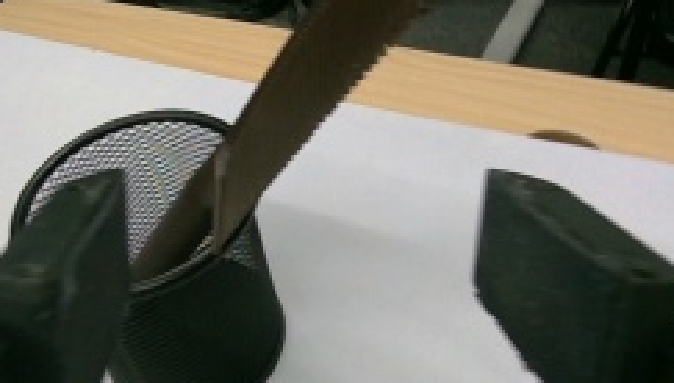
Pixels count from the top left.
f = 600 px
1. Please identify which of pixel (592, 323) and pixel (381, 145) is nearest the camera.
The nearer to the camera, of pixel (592, 323) and pixel (381, 145), is pixel (592, 323).
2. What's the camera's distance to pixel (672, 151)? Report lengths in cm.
Pixel (672, 151) lies at roughly 37.2 cm from the camera.
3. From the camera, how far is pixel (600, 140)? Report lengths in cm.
Pixel (600, 140) sits 38.2 cm from the camera.
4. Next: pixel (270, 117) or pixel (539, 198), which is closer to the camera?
Pixel (270, 117) and pixel (539, 198) differ in depth, and the closer of them is pixel (539, 198).
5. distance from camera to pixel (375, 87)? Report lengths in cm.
The distance from the camera to pixel (375, 87) comes out to 42.8 cm.
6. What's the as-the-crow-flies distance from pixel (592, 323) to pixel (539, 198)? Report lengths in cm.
Straight-line distance, pixel (592, 323) to pixel (539, 198): 2.2 cm.
